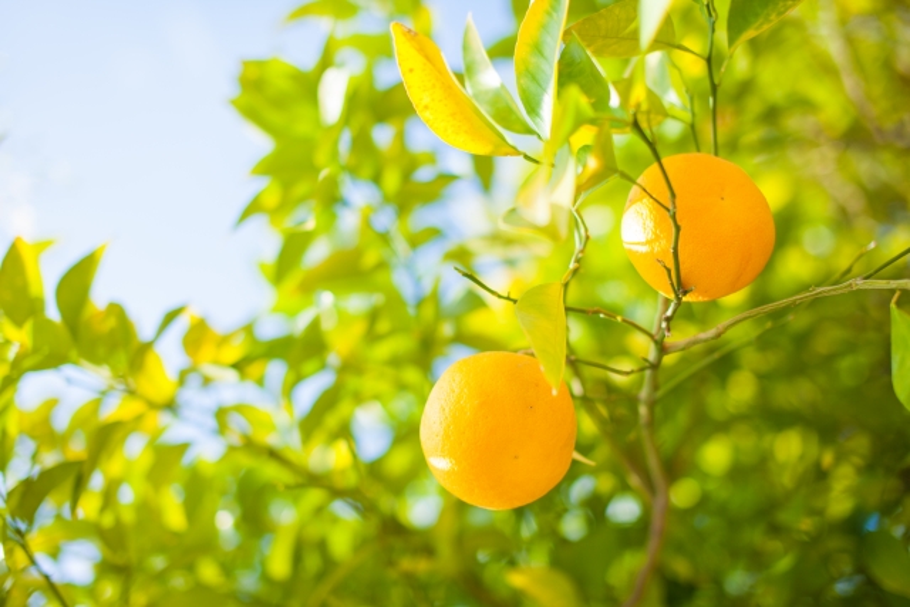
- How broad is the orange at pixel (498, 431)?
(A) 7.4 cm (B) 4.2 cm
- (A)
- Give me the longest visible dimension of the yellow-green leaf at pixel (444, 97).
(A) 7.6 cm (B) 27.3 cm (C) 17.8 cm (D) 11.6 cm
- (A)
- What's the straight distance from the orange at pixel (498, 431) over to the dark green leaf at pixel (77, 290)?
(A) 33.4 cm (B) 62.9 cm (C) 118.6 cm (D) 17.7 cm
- (A)
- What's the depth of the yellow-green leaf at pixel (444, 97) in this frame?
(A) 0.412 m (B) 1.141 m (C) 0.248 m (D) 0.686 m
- (A)
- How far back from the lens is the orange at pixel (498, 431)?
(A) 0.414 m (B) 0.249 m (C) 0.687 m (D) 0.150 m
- (A)
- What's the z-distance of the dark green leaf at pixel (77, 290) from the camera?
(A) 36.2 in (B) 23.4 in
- (B)
